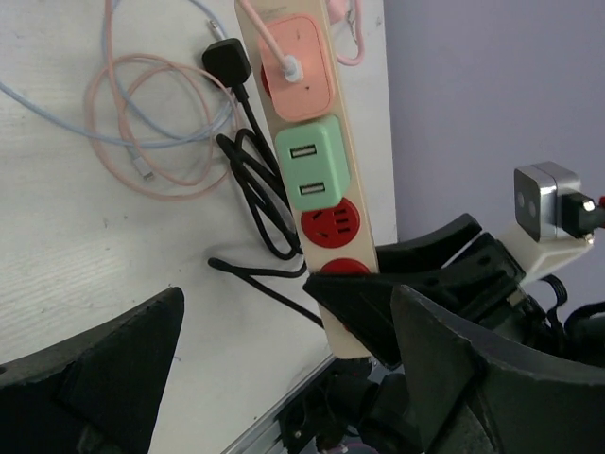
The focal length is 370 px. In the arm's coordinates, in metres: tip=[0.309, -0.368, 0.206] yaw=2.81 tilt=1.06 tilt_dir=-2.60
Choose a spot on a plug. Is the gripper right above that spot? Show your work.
Plug: at (225, 61)
Going straight down, the gripper lands at: (97, 242)
Gap right in the picture: about 0.099 m
Gap up in the picture: about 0.149 m
Picture right, in the arm's axes = (cos(yaw), sin(yaw)) = (cos(2.81), sin(2.81)) = (-0.946, 0.326)
Picture up, in the arm's axes = (-sin(yaw), cos(yaw)) = (-0.326, -0.946)
Move = gap right * picture right + gap up * picture up = 0.099 * (-0.946, 0.326) + 0.149 * (-0.326, -0.946) = (-0.142, -0.109) m
New position = tip + move = (0.309, -0.368) + (-0.142, -0.109) = (0.167, -0.477) m
Length of the move = sqrt((-0.142)^2 + (-0.109)^2) = 0.179 m
Lined up (within 0.02 m)? 0.179 >= 0.02, so no
